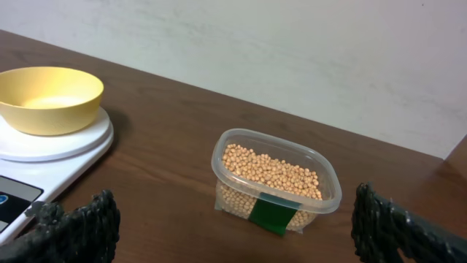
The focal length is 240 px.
How far sideways must you move the gripper to be aligned with the scale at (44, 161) (inches)?
Answer:
left: 8.3
how far forward must the claw go to be level with the bowl at (51, 95)
(in inches) Just the number.
Answer:
9.7
The scale: how far in front of the fingers, along the direction the hand points (inches)? Just the number.
Answer:
6.0
